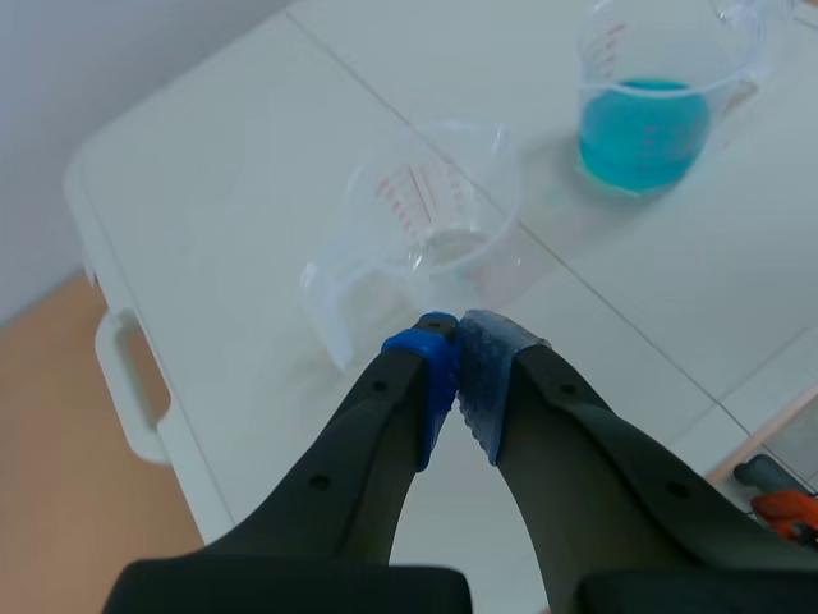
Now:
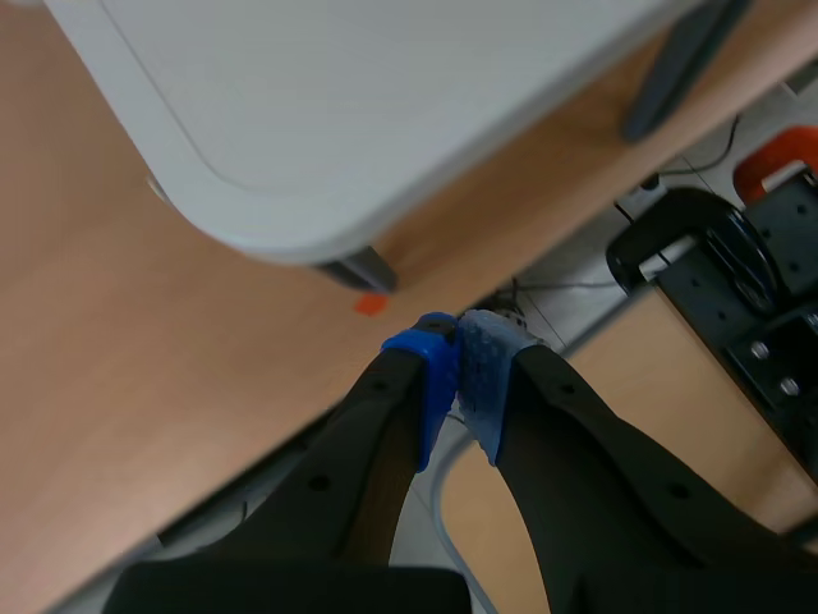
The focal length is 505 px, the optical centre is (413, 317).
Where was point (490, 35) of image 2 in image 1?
[515, 555]
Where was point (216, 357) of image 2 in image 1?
out of view
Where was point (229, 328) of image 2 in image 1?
out of view
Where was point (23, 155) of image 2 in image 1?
[130, 484]
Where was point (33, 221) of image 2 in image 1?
[128, 547]
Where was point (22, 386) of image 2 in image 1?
out of view
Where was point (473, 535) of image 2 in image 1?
out of view
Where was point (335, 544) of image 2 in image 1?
on the gripper
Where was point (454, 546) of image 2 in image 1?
out of view
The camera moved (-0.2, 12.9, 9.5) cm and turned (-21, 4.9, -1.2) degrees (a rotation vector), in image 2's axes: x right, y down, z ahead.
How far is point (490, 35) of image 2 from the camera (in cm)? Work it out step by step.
Match in image 1: (515, 555)
Lens distortion: small
With the camera's turn undone = (515, 555) rotated by (21, -4.9, 1.2) degrees = (460, 354)
Parallax in y = 354 - 35 = 319 px
Pixels from centre = 354 - 317 = 37 px
Depth = (focal length * move down - pixels from centre * move ahead) / parallax = (505 * 12.9 - 37 * 9.5) / 319 = (6514.5 - 351.5) / 319 = 6163 / 319 = 19.3 cm
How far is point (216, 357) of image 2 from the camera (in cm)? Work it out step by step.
Match in image 1: out of view, so can't triangulate
Estimated depth: about 42.8 cm
